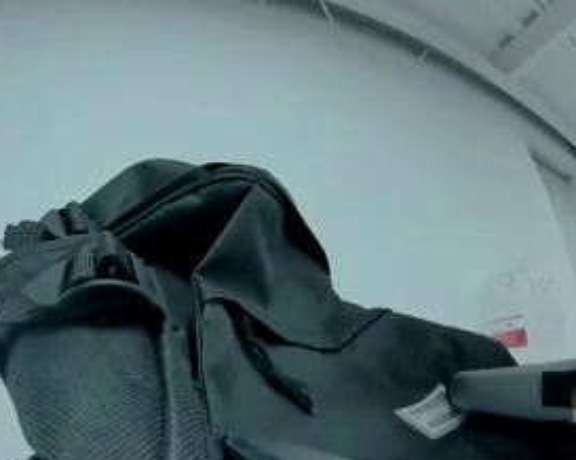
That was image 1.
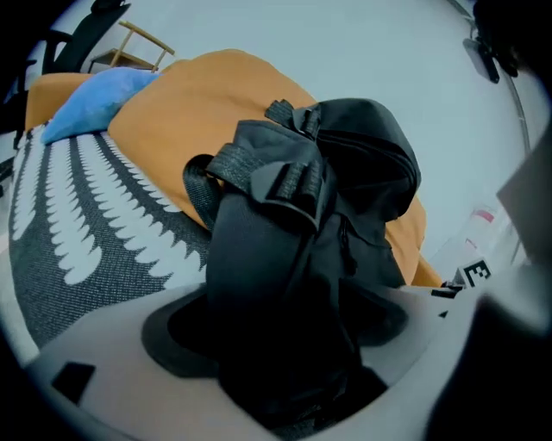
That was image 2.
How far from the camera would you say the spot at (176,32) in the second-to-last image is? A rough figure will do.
About 44 inches from the camera.
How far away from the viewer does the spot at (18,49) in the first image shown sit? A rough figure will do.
Estimated at 31 inches.
